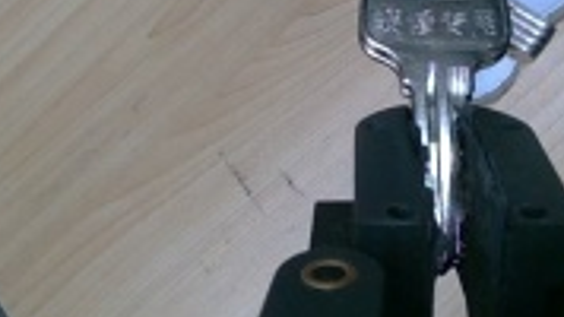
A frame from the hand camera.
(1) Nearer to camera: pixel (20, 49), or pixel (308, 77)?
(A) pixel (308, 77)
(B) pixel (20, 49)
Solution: (A)
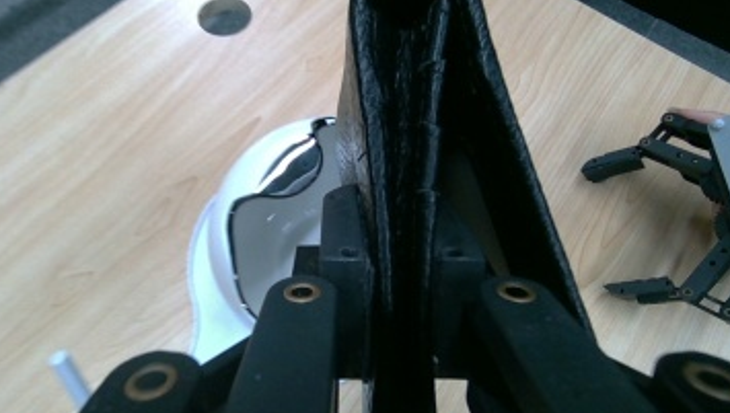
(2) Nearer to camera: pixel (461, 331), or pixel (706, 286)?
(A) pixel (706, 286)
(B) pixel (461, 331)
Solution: (B)
